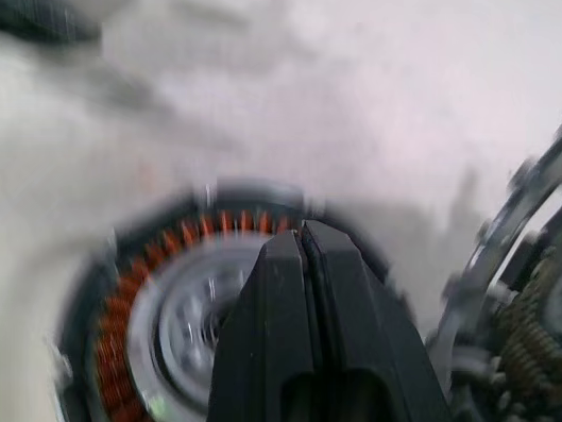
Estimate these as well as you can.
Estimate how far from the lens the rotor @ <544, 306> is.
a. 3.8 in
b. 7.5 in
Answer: a
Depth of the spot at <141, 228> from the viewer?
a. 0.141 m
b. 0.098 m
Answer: a
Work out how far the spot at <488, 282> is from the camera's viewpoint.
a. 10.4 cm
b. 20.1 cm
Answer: a
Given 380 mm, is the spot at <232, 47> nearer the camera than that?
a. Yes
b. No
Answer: a
